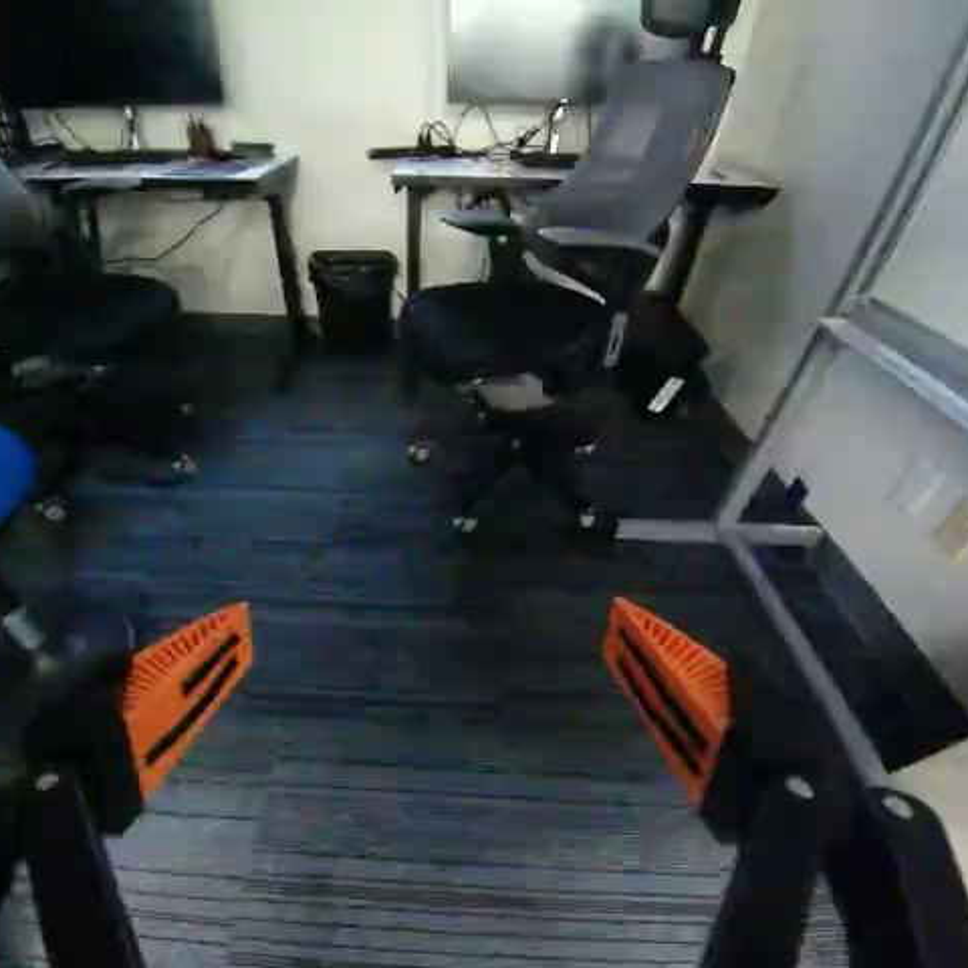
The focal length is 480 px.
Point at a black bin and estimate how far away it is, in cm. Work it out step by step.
Location: (349, 281)
Opposite edges: (319, 302), (390, 302)
Apparent size = 390 - 319 = 71 px
Actual size ≈ 31.7 cm
Depth = focal length * actual size / apparent size = 480 * 31.7 / 71 = 214.3 cm
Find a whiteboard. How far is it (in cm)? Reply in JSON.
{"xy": [964, 271], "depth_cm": 68.8}
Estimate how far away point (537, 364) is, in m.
1.110
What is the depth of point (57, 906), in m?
0.079
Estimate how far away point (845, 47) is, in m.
1.249
